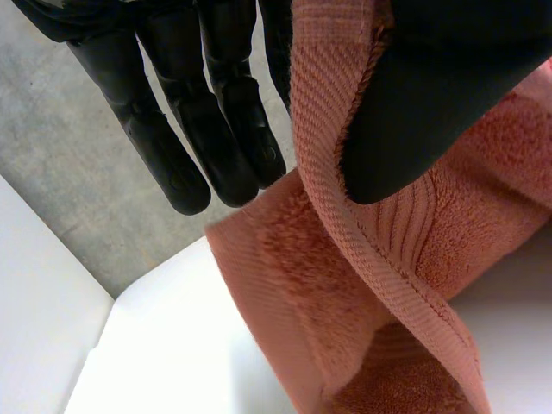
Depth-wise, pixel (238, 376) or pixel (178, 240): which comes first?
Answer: pixel (238, 376)
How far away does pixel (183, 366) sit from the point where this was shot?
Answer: approximately 319 mm
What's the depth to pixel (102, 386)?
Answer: approximately 353 mm
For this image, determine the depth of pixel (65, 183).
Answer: approximately 541 mm
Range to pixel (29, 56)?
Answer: approximately 483 mm
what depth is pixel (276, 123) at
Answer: approximately 585 mm
